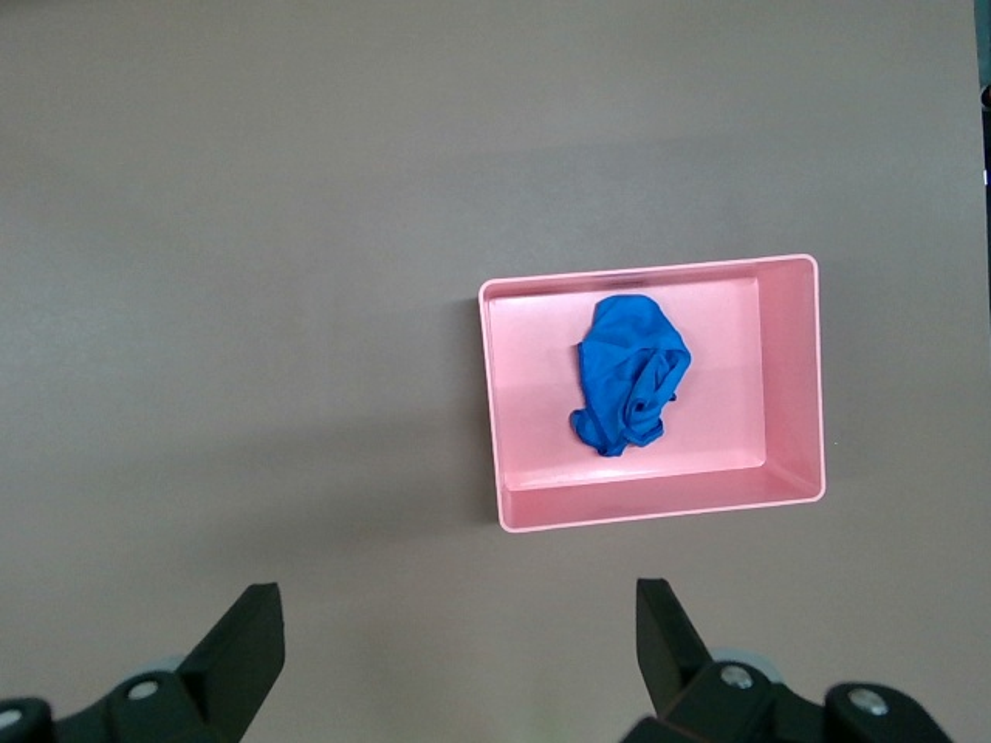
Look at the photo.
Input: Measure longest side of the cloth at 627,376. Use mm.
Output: 168 mm
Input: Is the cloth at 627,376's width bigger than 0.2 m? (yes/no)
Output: No
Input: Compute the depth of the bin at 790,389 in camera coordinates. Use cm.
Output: 61.9 cm
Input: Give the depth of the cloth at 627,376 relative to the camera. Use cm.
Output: 62.3 cm
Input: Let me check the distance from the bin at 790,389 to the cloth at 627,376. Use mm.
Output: 169 mm
